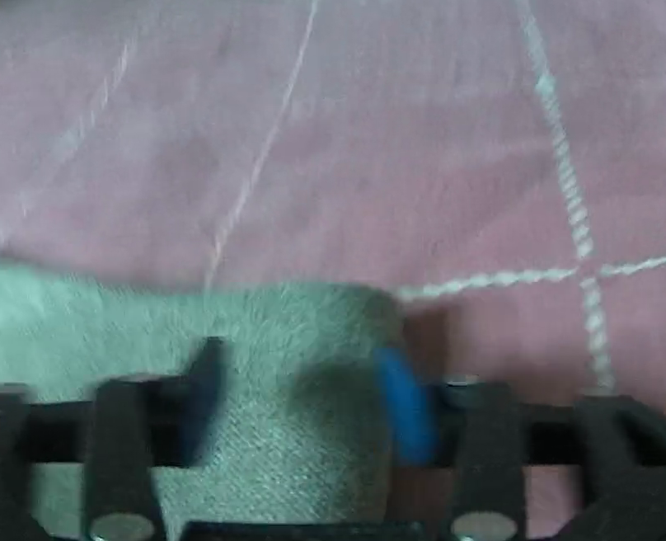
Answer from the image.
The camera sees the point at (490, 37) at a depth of 13 inches.
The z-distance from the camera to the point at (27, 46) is 21 inches.
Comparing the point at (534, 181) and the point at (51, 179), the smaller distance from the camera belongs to the point at (534, 181).
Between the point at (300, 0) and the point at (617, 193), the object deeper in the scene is the point at (300, 0).
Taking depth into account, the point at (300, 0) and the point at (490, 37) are 7 inches apart.
